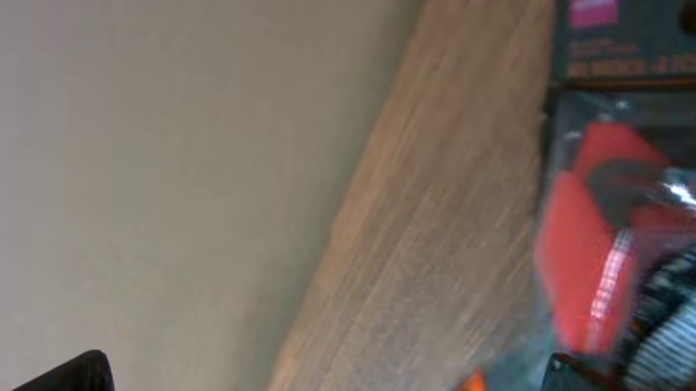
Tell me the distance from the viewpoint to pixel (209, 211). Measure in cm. Approximately 21.0 cm.
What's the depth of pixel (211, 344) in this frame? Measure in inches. It's about 10.0 in away.
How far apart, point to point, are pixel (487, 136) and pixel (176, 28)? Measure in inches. It's about 4.9 in.
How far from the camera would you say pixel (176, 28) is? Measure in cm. Roughly 16.5 cm.
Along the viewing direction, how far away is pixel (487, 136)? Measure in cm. It's 17.3 cm away.
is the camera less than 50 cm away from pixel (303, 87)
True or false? true
